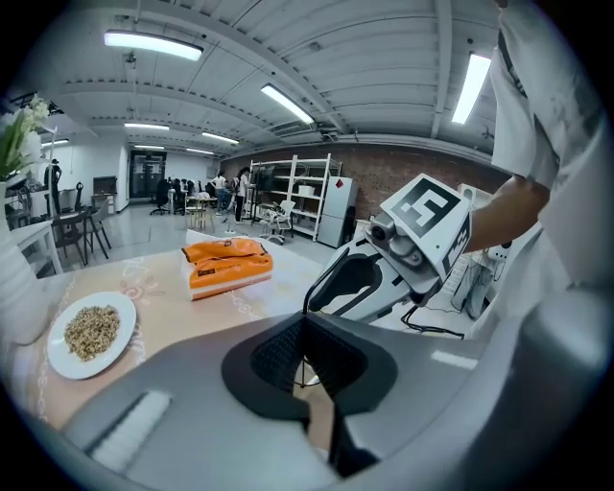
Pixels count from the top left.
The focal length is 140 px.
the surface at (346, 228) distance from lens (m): 3.178
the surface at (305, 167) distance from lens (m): 3.709
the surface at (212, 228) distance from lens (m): 2.998
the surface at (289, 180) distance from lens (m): 3.845
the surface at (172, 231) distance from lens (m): 2.408
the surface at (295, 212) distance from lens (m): 3.572
